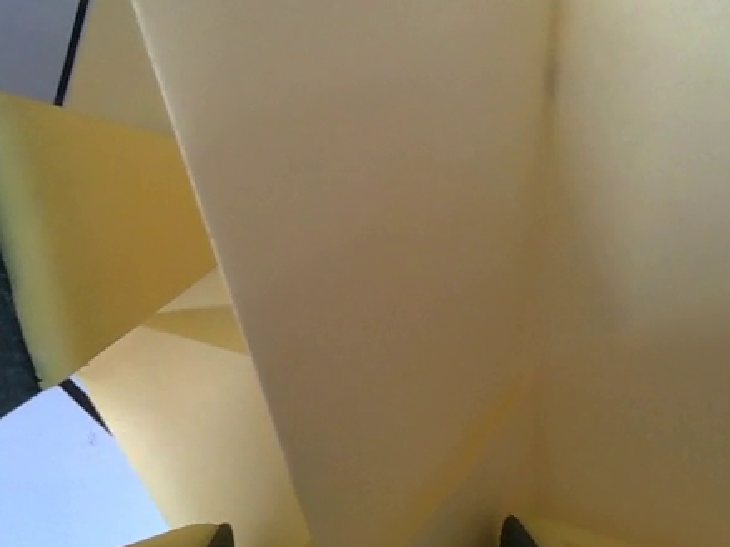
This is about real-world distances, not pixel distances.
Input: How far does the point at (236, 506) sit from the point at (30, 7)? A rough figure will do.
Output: 14 cm
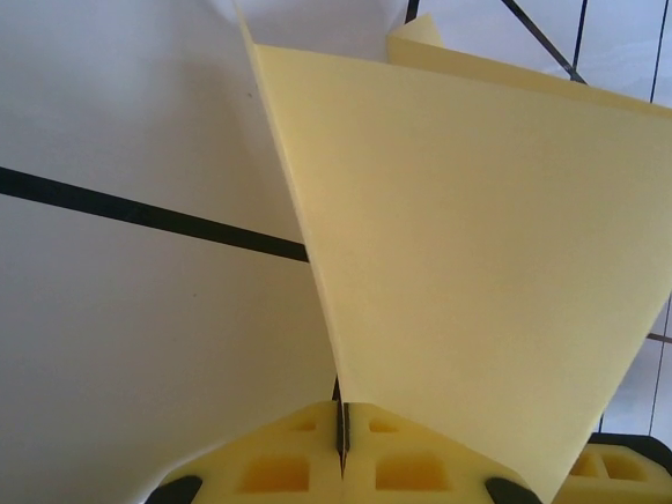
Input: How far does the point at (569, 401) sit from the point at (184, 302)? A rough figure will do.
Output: 10 cm
